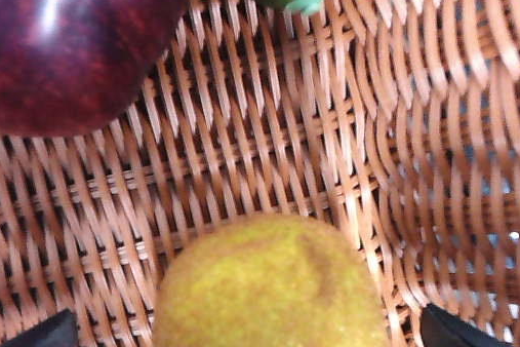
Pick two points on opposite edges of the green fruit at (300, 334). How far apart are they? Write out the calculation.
Physical size ≈ 5.4 cm
Edge pixels: (154, 334), (386, 334)
Size in pixels = 386 - 154 = 232 px
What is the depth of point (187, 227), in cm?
14.5
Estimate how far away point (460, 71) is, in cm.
10.9
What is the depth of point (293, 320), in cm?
9.6
